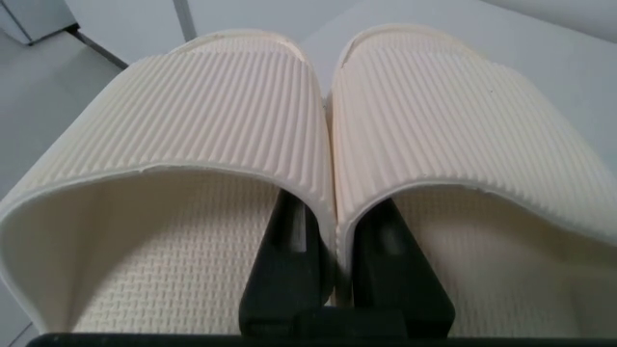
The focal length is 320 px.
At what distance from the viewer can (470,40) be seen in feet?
1.42

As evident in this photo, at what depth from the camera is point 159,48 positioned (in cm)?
99.5

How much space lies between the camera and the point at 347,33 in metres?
0.46

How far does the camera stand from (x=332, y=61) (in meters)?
0.41

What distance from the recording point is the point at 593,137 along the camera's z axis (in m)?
0.34

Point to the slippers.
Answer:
(231, 115)

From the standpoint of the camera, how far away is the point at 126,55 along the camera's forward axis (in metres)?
1.21

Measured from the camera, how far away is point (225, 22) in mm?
729

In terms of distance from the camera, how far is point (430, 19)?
1.487 ft
